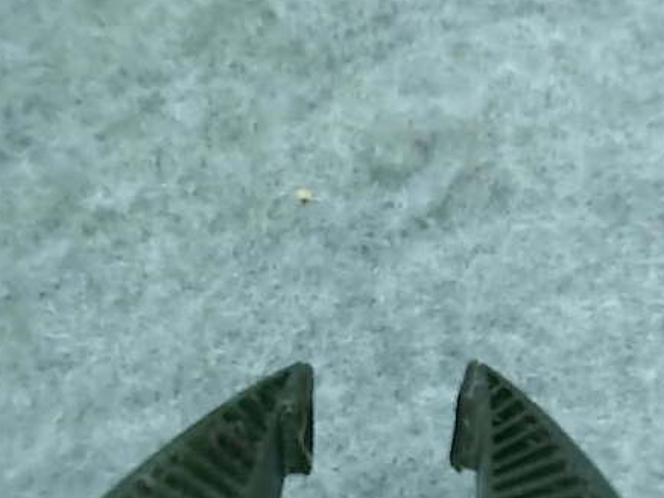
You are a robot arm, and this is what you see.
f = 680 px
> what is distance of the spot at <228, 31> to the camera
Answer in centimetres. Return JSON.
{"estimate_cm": 15.4}
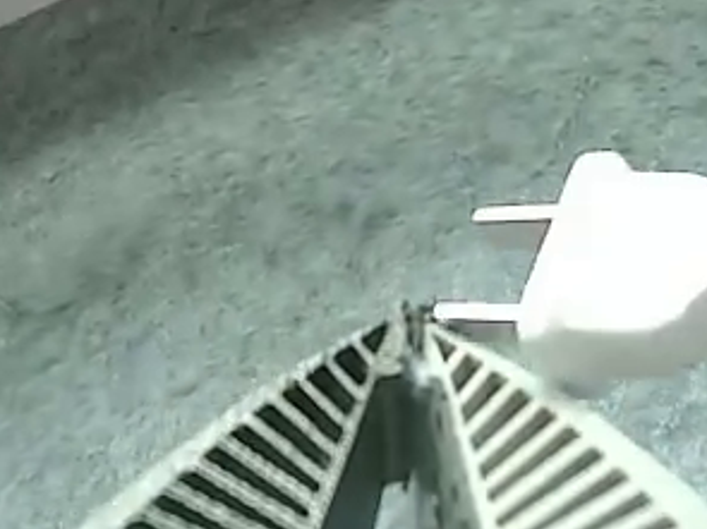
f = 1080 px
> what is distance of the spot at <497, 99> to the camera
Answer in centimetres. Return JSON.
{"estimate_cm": 32.5}
